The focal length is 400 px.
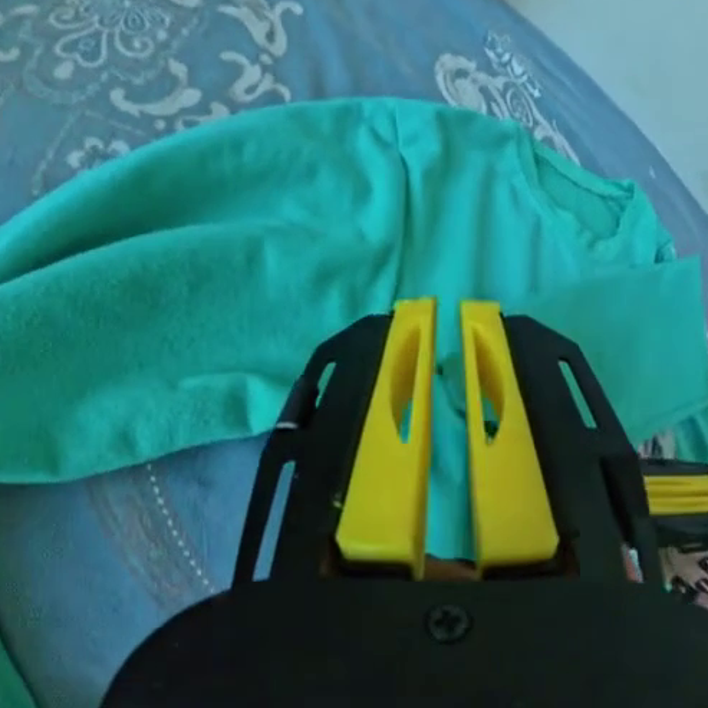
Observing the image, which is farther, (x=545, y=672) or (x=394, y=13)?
(x=394, y=13)

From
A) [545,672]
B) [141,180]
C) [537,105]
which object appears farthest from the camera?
[537,105]

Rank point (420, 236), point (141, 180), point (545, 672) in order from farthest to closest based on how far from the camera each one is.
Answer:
point (420, 236) > point (141, 180) > point (545, 672)

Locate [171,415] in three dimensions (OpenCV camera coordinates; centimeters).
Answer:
(-8.4, 2.9, 17.9)

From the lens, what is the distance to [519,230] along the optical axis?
0.35 meters

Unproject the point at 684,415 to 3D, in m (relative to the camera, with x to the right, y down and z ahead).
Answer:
(0.451, 0.099, 0.434)

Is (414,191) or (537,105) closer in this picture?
(414,191)

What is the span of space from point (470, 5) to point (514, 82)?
0.528 ft

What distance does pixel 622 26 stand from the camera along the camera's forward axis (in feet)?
1.61

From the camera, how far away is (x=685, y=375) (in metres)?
0.46

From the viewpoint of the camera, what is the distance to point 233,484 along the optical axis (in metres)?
0.20

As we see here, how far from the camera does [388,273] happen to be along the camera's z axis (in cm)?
25.2

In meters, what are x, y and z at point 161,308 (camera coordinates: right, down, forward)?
(-0.092, -0.020, 0.183)

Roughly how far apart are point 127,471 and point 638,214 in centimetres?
65.2

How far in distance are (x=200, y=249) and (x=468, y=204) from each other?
220 millimetres

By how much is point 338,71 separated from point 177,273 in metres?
0.24

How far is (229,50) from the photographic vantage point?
25.2 centimetres

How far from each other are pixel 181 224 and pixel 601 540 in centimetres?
22.9

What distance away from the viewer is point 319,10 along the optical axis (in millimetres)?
303

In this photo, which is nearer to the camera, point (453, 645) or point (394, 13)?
point (453, 645)

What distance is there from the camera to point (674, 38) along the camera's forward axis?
1.516 ft

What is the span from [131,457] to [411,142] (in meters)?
0.28

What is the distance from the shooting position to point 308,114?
0.813 ft
